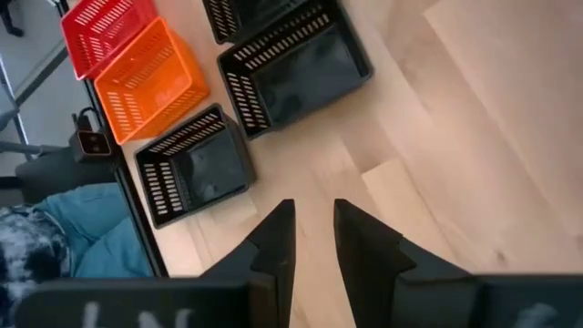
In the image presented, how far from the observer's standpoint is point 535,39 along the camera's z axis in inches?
11.32

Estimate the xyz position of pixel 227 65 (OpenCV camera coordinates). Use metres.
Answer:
(-0.077, -0.123, 0.362)

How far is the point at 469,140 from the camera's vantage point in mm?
309

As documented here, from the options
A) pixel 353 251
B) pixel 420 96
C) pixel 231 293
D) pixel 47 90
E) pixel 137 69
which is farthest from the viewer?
pixel 47 90

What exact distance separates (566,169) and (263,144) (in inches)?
12.74

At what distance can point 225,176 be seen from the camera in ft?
1.370

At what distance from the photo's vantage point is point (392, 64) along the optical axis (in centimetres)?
33.7

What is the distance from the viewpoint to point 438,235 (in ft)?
1.049

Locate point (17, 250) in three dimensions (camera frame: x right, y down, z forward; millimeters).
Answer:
(-728, 227, 780)

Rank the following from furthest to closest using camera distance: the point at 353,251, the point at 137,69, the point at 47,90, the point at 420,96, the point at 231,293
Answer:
the point at 47,90, the point at 137,69, the point at 420,96, the point at 353,251, the point at 231,293

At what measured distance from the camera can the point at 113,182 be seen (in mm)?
968

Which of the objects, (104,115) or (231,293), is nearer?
(231,293)

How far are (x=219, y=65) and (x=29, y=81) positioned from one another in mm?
2625

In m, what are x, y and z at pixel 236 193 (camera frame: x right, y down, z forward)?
(-0.070, 0.037, 0.384)

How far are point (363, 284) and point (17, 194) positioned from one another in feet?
5.029

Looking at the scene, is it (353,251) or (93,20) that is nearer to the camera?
(353,251)

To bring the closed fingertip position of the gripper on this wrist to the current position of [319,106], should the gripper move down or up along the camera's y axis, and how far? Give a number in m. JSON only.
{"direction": "up", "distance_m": 0.085}

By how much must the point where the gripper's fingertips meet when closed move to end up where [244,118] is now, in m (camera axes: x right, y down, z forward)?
(-0.065, -0.073, 0.241)

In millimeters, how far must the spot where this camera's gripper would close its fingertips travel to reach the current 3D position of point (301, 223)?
274

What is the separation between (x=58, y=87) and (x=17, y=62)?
1.573 feet

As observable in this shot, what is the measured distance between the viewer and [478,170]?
0.306m

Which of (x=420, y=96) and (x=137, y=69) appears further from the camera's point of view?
(x=137, y=69)

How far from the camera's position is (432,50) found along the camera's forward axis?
0.322m

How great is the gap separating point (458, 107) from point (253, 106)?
237 millimetres

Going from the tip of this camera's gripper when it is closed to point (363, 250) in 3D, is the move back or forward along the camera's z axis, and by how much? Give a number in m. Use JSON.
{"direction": "back", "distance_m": 0.034}

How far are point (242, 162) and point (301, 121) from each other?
3.59 inches

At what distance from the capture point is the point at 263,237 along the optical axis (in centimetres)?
7.5
